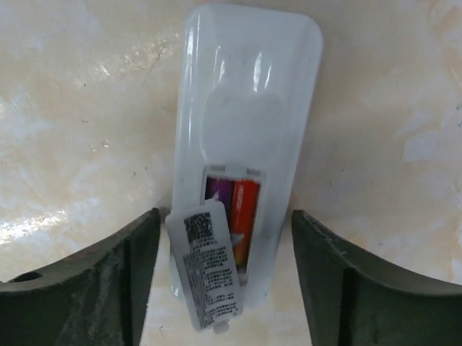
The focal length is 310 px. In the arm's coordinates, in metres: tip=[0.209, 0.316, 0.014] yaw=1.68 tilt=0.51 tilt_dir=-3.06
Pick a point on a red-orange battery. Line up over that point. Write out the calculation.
Red-orange battery: pixel (243, 207)
Spot straight below the gripper: (225, 218)
Gap right in the image ≈ 0.007 m
Gap up in the image ≈ 0.016 m
Image right, in the arm's axes = (cos(yaw), sin(yaw)) = (cos(1.68), sin(1.68)) = (-0.109, 0.994)
Image up, in the arm's axes = (-sin(yaw), cos(yaw)) = (-0.994, -0.109)
Move = gap right × image right + gap up × image up = 0.007 × (-0.109, 0.994) + 0.016 × (-0.994, -0.109) = (-0.017, 0.005) m
Goal = tip + move = (0.209, 0.316) + (-0.017, 0.005) = (0.192, 0.321) m
Distance to move = √((-0.017)² + 0.005²) = 0.018 m
Lined up already (within 0.02 m)? 0.018 < 0.02, so yes
